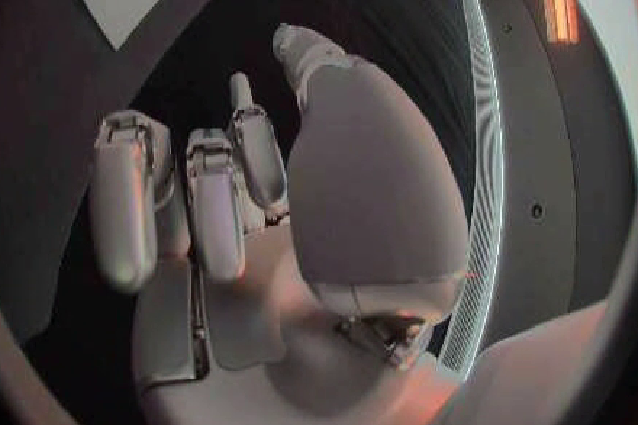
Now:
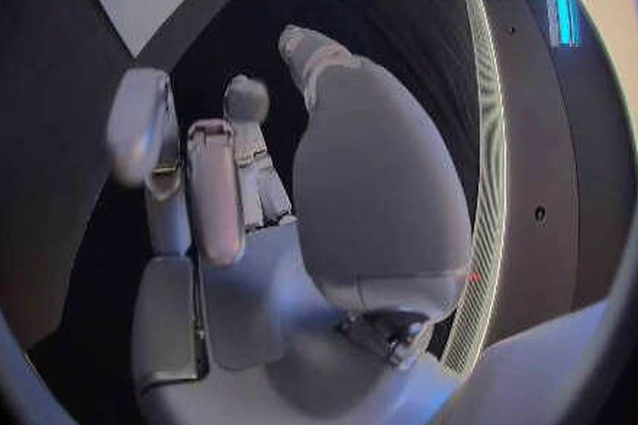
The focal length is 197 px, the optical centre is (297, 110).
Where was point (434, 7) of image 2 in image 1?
[429, 6]
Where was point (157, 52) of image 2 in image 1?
[140, 47]
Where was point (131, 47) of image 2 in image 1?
[112, 40]
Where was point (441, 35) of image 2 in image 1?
[437, 33]
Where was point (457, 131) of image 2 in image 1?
[453, 129]
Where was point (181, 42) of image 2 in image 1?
[167, 37]
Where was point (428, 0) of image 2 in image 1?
out of view
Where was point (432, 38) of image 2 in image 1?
[428, 36]
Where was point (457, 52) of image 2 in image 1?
[453, 51]
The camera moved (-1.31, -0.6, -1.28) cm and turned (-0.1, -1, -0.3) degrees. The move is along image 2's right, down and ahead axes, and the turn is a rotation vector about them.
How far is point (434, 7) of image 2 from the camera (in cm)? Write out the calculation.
Same point in image 1: (429, 6)
Lens distortion: too large to triangulate
Depth ≈ 130.8 cm
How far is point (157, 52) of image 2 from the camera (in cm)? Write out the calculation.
Same point in image 1: (140, 47)
Lens distortion: too large to triangulate
Depth ≈ 22.0 cm
